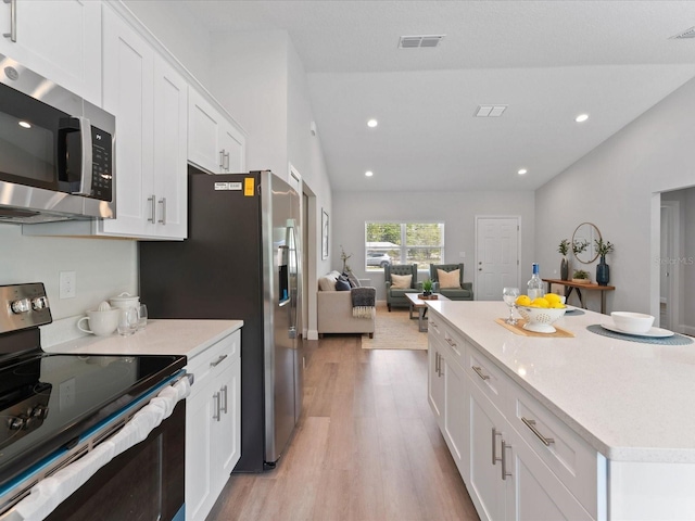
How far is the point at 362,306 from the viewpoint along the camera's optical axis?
4.78m

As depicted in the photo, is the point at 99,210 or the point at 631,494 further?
the point at 99,210

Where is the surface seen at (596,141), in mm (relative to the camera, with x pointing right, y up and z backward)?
(4192, 2000, -5684)

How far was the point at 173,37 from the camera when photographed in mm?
2449

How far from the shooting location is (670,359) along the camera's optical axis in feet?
3.92

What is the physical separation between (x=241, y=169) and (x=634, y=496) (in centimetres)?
281

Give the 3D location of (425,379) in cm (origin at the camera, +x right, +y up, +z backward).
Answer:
(77, -118, -337)

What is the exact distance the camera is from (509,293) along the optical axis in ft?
5.90

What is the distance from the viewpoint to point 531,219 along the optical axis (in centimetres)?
805

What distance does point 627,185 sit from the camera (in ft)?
17.1

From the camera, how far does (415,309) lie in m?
7.07

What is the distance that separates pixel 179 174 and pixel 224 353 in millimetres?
972

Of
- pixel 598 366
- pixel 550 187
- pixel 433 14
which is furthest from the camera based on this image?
pixel 550 187

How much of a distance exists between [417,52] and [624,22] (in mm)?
1844

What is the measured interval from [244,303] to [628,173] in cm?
609

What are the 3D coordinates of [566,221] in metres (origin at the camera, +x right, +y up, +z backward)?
(4.41, 0.78, -6.82)

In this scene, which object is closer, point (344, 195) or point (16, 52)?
point (16, 52)

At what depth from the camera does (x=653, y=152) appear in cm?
472

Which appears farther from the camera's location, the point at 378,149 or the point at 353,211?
the point at 353,211

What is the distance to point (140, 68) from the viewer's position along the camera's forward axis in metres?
1.49

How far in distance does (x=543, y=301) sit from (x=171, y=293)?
6.31ft

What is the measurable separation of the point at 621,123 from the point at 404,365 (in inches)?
196

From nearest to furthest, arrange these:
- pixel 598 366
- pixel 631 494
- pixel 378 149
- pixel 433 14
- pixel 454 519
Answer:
pixel 631 494 → pixel 598 366 → pixel 454 519 → pixel 433 14 → pixel 378 149
